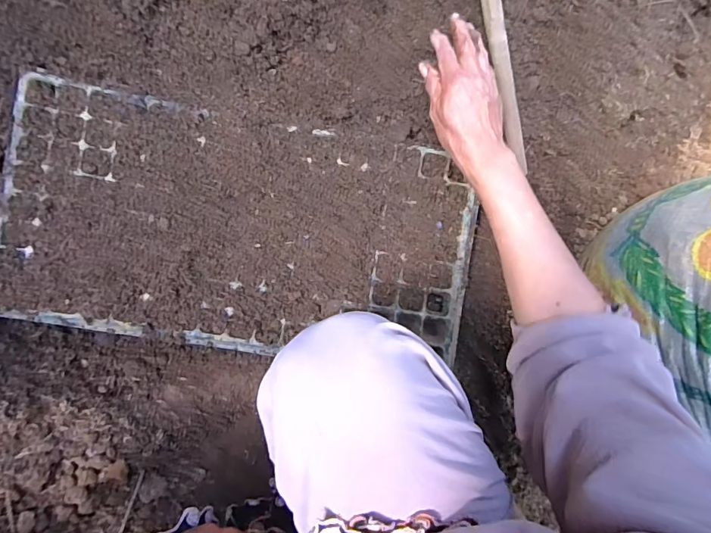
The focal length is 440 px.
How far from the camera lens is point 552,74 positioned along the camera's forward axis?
20.09 inches

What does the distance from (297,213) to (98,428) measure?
0.333 metres

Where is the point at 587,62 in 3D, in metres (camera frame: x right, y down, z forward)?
(0.268, -0.236, 0.492)

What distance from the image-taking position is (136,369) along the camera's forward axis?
549mm

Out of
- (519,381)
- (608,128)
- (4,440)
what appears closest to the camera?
(519,381)

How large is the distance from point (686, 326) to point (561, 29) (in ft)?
1.165

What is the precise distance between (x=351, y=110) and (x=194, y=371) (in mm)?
380

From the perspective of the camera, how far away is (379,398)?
26.8 cm

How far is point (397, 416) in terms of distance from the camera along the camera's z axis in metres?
0.270

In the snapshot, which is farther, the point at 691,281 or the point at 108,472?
the point at 108,472

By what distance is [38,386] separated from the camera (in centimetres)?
50.2

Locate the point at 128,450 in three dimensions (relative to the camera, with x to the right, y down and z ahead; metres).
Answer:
(-0.262, 0.213, 0.520)

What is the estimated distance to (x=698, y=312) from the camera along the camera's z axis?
38.1 cm

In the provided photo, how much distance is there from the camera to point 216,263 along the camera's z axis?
52.0 centimetres

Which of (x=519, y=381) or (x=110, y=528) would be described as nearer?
(x=519, y=381)

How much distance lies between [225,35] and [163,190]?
19.1 cm

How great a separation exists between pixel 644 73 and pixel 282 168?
47.1 cm

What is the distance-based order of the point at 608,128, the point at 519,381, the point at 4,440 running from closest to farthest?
the point at 519,381, the point at 4,440, the point at 608,128

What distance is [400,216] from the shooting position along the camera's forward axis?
1.670 ft

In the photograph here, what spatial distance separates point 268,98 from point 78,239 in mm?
269

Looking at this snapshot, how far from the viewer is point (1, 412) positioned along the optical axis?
46.9cm

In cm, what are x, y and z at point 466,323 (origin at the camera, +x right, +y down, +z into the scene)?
(14.8, 7.6, 57.2)
